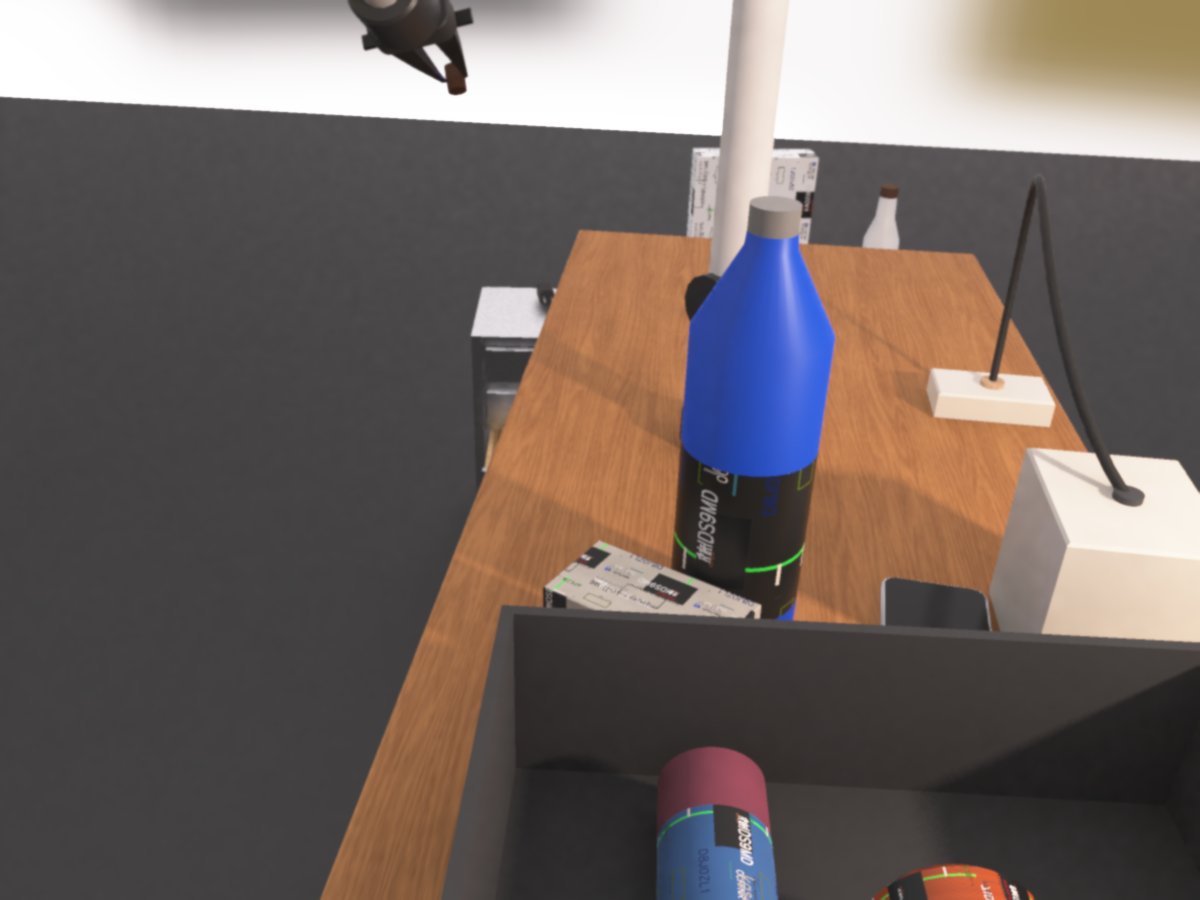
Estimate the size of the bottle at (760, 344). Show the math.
Physical span ≈ 25.1 cm
Edges: (724, 590), (782, 197)
Span in the image = √((782 − 724)² + (590 − 197)²) = 397 px
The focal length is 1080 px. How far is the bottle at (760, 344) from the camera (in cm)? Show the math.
Distance from the camera = focal length × physical span ÷ span in the image = 1080 × 25.1 ÷ 397 = 68.3 cm
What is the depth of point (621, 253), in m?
1.454
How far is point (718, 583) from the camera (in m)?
0.700
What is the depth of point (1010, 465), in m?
0.987
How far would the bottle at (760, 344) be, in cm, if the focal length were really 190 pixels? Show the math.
Distance from the camera = focal length × physical span ÷ span in the image = 190 × 25.1 ÷ 397 = 12.0 cm
